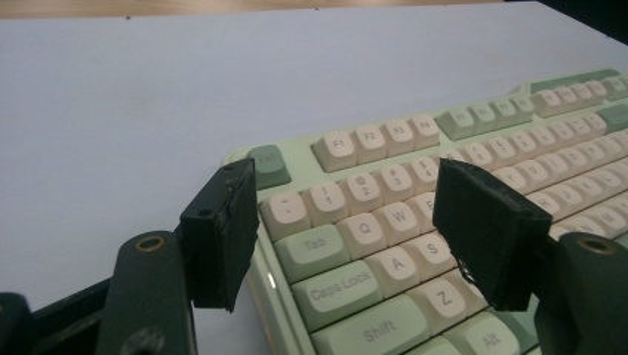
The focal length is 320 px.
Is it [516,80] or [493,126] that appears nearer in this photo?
[493,126]

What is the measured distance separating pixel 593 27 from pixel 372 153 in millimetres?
575

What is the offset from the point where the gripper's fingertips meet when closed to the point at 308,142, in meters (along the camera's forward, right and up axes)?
(0.060, -0.013, 0.021)

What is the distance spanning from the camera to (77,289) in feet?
0.45

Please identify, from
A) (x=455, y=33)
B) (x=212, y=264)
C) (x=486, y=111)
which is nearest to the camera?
(x=212, y=264)

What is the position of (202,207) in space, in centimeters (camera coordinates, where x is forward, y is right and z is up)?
(7.3, -2.5, -0.7)

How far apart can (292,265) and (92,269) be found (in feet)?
0.30

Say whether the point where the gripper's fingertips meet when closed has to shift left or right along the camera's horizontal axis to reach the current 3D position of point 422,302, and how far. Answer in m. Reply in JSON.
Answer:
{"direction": "right", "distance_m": 0.031}

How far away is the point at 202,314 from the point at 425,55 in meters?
0.31

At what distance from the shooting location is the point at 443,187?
0.10 m

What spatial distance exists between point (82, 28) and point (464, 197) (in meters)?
0.33

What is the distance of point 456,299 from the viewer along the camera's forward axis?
0.12 meters

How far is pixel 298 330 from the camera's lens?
0.11 meters

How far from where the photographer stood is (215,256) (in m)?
0.07

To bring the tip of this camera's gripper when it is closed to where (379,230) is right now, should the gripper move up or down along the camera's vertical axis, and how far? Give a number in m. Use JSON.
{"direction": "down", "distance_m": 0.020}

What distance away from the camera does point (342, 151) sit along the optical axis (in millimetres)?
159

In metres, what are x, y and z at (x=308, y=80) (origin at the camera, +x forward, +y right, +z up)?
(0.269, -0.004, 0.081)

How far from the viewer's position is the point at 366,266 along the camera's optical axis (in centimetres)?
12.6

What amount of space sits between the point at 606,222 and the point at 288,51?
0.853ft

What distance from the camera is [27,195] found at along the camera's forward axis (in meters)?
0.16

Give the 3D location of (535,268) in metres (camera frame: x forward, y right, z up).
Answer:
(0.071, 0.049, -0.020)

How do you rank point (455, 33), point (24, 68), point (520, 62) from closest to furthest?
point (24, 68) < point (520, 62) < point (455, 33)

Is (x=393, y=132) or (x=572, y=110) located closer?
(x=393, y=132)

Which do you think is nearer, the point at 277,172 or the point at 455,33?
the point at 277,172

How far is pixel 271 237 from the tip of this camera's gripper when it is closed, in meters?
0.04

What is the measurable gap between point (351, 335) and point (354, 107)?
0.18m

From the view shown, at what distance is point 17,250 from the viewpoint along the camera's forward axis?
0.14 metres
